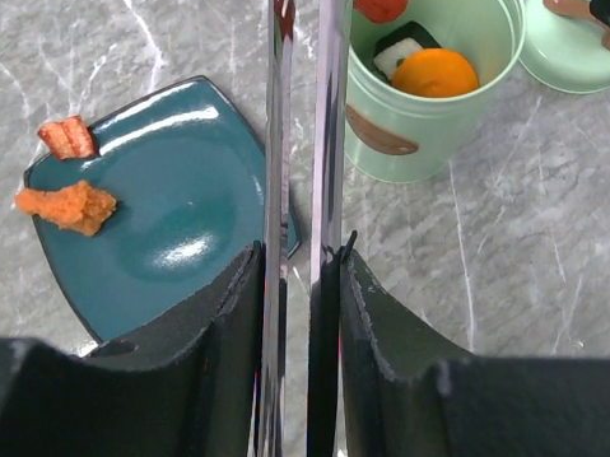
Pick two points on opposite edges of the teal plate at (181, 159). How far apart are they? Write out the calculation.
Real size ~ 18.7 cm
Opposite edges: (51, 266), (255, 138)
Size in the image = sqrt((255 - 51)**2 + (266 - 138)**2) = 241 px
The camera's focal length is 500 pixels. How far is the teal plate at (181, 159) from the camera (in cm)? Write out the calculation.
Depth = focal length * real size / size in the image = 500 * 18.7 / 241 = 38.8 cm
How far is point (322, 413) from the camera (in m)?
0.124
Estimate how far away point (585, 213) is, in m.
0.406
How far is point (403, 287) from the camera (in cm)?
39.3
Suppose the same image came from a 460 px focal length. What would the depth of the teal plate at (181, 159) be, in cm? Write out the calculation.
Depth = focal length * real size / size in the image = 460 * 18.7 / 241 = 35.7 cm
